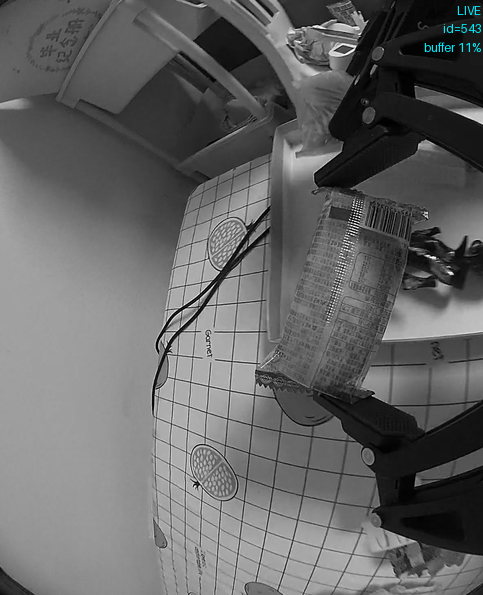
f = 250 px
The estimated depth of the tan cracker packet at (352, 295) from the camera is 3.4 inches.
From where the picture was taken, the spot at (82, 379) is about 11.4 inches away.
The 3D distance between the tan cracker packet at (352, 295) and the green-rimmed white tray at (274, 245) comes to 5.0 inches.
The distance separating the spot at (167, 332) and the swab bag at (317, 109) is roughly 11.7 inches.
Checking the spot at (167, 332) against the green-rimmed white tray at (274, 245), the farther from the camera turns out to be the spot at (167, 332).
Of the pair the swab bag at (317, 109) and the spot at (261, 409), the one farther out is the spot at (261, 409).
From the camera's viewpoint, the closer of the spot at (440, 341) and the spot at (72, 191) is the spot at (440, 341).
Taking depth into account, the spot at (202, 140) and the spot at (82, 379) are 19.7 inches apart.
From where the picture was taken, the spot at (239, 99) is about 10.1 inches away.
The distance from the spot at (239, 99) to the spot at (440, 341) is 13.8 inches.
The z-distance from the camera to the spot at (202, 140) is 18.0 inches.
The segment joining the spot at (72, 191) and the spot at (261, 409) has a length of 14.9 inches.
